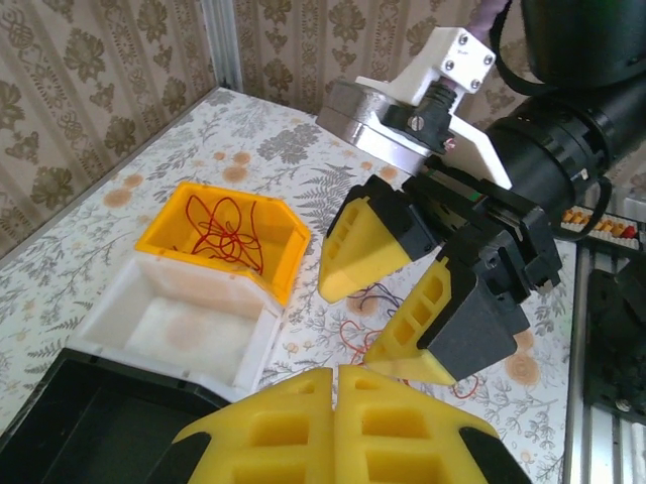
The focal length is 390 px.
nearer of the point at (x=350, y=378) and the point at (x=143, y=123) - the point at (x=350, y=378)
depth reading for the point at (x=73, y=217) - 22.5 inches
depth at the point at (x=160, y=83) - 27.6 inches
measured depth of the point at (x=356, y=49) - 27.4 inches
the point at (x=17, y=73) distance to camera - 19.1 inches
